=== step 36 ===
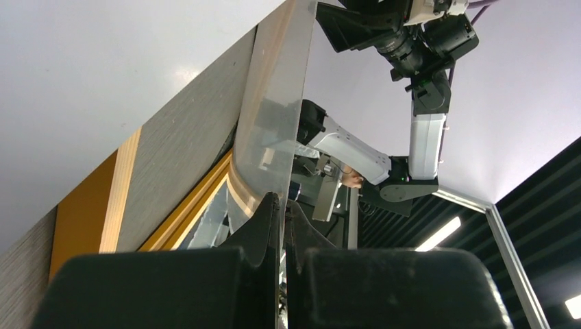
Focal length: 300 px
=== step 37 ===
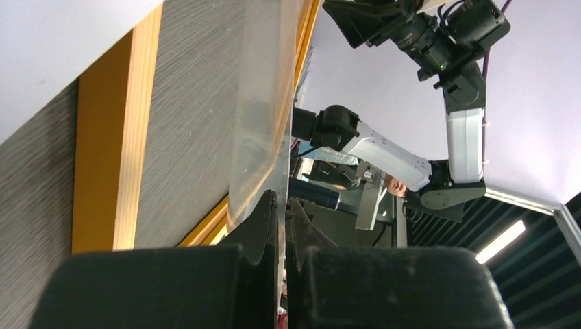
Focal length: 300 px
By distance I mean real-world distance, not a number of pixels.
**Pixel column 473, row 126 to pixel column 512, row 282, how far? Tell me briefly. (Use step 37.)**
Just about 3009 mm.

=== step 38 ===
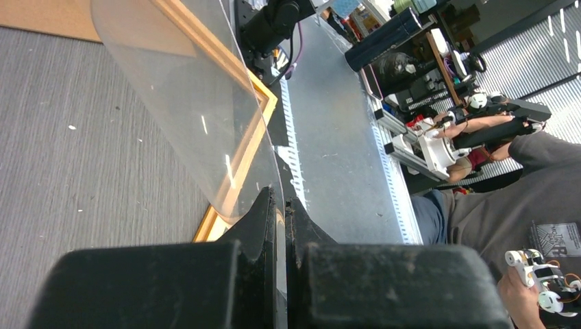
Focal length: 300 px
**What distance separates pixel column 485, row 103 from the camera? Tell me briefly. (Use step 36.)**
Its depth is about 865 mm.

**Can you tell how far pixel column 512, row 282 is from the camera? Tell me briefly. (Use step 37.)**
Somewhere near 2690 mm.

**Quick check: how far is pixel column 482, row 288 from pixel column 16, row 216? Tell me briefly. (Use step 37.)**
Looks like 131 mm.

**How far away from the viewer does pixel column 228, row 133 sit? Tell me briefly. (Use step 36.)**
Around 480 mm.

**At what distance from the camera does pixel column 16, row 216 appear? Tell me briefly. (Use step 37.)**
The depth is 99 mm.

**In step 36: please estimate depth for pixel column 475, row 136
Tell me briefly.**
Roughly 939 mm.

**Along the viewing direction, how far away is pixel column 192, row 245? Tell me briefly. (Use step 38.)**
About 35 mm from the camera.

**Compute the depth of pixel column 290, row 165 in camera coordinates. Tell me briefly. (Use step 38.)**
Estimated at 491 mm.

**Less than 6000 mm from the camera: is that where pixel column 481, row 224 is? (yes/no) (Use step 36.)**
yes

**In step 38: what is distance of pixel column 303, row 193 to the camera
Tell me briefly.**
Depth: 487 mm.

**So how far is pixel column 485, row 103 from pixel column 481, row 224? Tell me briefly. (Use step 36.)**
Looks like 2235 mm.

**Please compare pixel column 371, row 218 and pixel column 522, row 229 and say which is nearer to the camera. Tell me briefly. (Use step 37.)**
I'd say pixel column 371, row 218.

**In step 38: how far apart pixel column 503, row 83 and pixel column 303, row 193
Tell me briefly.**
It comes to 3964 mm.

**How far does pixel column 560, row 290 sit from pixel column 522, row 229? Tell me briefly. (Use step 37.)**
About 571 mm apart.

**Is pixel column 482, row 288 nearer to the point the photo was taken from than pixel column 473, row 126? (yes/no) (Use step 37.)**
yes

